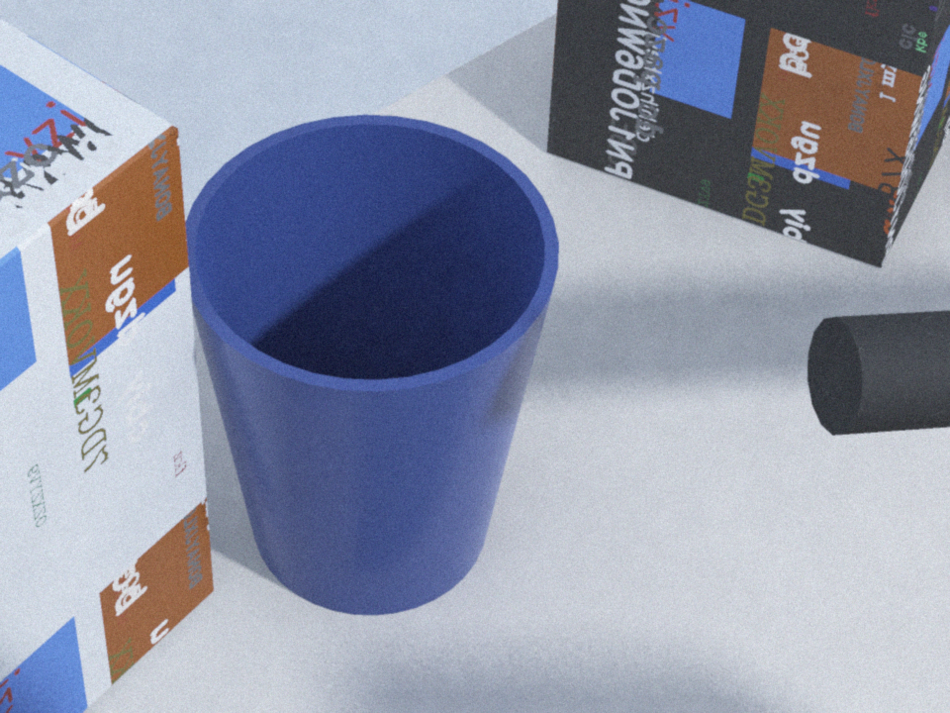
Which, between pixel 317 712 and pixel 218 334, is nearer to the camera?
pixel 218 334

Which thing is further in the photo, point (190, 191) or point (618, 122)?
point (190, 191)

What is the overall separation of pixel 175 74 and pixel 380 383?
4.546 ft

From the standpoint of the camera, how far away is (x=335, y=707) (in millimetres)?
587

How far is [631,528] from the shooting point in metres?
0.62

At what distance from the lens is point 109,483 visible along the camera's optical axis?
1.773 feet

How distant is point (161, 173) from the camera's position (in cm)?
49.7

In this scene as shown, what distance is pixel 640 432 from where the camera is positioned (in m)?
0.64

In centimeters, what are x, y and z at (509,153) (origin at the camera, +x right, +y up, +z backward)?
(0.9, 5.4, -70.3)

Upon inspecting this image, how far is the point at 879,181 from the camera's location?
0.66 m

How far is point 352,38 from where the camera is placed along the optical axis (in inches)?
75.29

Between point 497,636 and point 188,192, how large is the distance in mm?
1234

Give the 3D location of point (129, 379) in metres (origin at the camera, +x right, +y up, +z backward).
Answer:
(-0.069, -0.005, -0.526)

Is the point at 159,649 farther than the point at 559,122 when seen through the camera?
No

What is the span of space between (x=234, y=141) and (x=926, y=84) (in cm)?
123.5

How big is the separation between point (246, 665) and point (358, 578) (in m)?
0.03

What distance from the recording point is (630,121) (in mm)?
680

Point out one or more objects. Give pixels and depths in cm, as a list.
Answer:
- cup [372,300]: 60.8 cm
